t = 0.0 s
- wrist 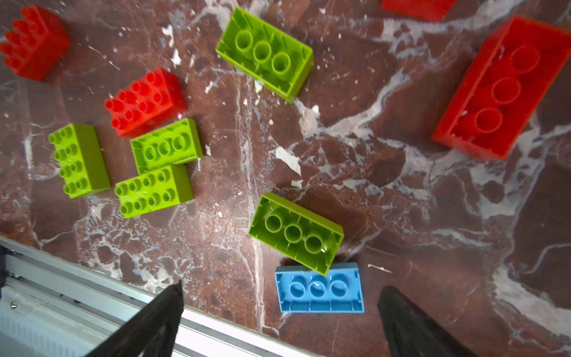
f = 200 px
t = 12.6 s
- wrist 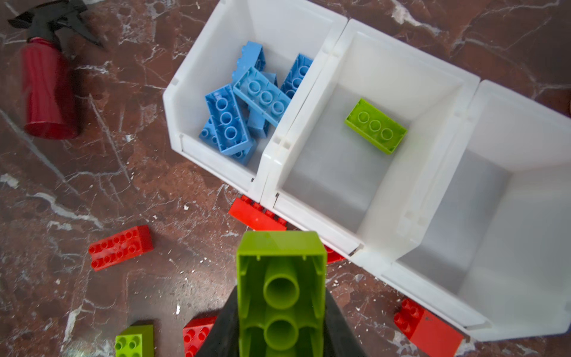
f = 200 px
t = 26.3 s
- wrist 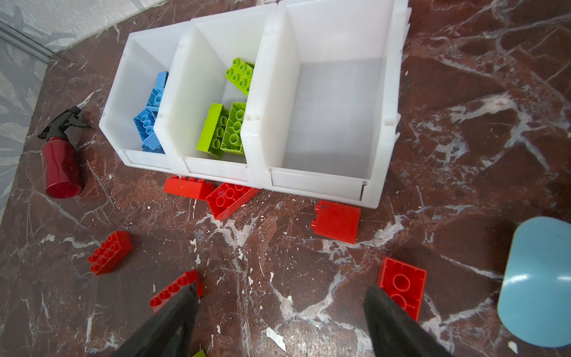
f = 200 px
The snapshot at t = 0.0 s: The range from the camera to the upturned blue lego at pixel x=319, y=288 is 16 cm.
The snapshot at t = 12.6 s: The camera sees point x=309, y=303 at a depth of 8 cm.
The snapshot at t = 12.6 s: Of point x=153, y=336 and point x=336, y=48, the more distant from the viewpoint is point x=153, y=336.
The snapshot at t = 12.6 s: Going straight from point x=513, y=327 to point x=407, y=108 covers 20 cm.
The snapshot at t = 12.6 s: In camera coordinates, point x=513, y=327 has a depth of 16 cm.
